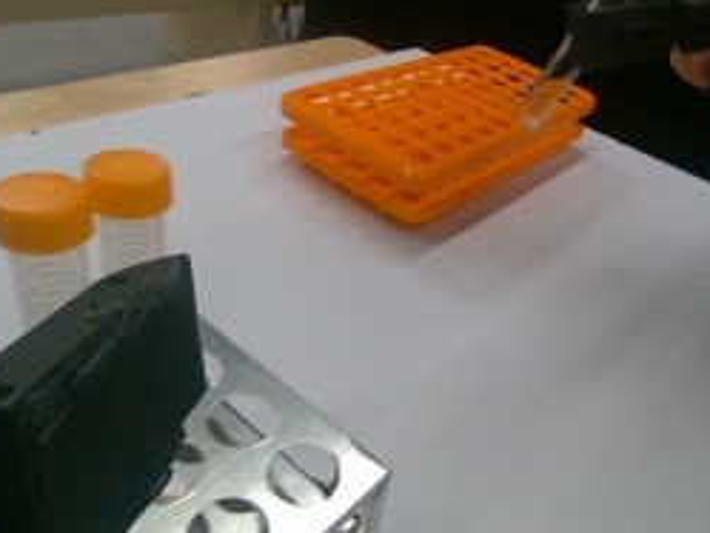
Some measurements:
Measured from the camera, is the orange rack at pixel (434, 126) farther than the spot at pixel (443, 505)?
Yes
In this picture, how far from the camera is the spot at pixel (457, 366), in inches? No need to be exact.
~12 in
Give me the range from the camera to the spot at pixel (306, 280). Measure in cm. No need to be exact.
~34 cm
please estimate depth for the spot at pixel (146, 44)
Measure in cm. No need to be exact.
~228 cm
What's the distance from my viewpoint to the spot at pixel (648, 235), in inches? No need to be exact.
~16 in
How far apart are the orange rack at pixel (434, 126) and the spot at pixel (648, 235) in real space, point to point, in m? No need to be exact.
~0.17 m
